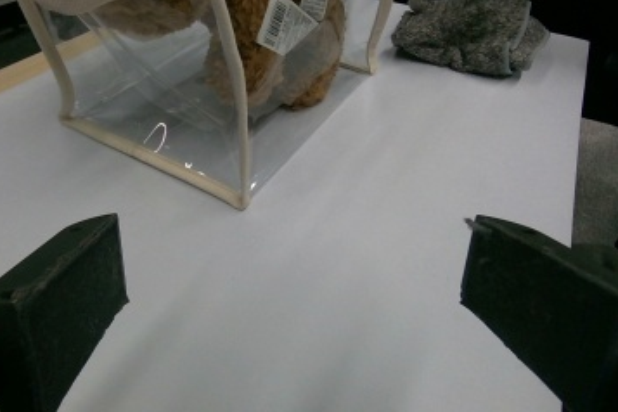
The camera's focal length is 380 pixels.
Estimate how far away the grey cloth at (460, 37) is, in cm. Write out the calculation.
Real span ~ 16.2 cm
Edges: (392, 37), (547, 37)
Span in the image = 547 - 392 = 155 px
Distance from the camera = focal length * real span / span in the image = 380 * 16.2 / 155 = 39.7 cm
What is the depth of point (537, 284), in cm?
7.2
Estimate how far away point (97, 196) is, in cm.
28.1
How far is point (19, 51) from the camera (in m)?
1.916
